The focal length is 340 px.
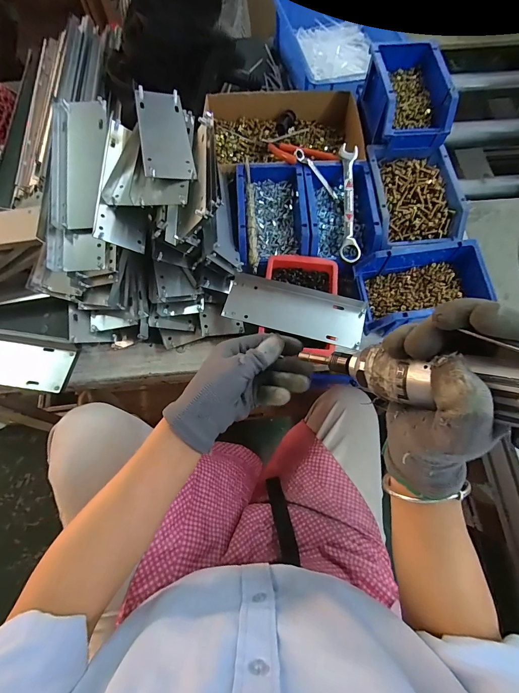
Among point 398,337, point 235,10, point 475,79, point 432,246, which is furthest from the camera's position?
point 235,10

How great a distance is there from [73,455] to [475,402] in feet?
1.408

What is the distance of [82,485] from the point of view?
0.412m

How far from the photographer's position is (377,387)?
24.2 cm

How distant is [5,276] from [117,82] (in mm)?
361

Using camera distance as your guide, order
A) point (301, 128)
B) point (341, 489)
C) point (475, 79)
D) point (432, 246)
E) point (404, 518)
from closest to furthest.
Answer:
point (404, 518) → point (432, 246) → point (341, 489) → point (301, 128) → point (475, 79)

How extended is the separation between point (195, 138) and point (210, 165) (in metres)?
0.069

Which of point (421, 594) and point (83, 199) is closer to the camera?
point (421, 594)

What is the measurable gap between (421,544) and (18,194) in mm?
716

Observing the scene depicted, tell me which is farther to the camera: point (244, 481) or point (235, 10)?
point (235, 10)

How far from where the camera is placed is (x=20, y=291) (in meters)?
0.505

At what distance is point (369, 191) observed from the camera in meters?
0.496

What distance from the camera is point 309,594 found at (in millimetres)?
297

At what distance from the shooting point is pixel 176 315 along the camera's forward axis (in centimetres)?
47.2

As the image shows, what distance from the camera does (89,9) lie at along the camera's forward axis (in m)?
1.337

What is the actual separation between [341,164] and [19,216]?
476 millimetres

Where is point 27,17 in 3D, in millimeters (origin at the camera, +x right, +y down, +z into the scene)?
(-1051, -1488, 1521)

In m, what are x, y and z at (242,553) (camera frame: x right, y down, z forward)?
(-0.024, 0.285, 0.464)

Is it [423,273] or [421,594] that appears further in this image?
[423,273]

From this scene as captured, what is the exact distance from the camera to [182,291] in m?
0.464

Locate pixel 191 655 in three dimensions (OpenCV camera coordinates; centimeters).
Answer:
(-4.7, 21.1, 22.9)

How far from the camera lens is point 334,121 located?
62.4 centimetres

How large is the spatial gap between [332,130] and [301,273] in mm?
342
